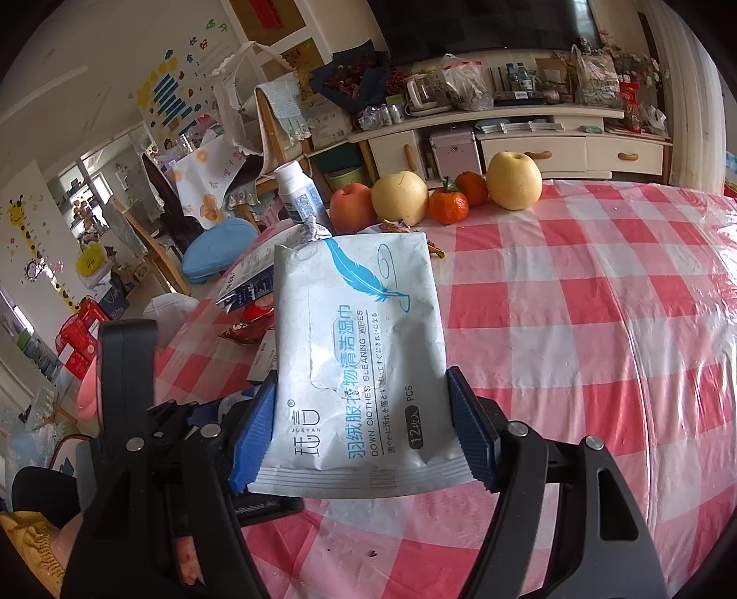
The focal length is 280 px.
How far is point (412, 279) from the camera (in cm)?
14.6
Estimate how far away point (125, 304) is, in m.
2.348
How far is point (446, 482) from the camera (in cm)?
9.7
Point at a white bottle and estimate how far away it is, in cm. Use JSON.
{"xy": [299, 194], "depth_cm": 38.1}
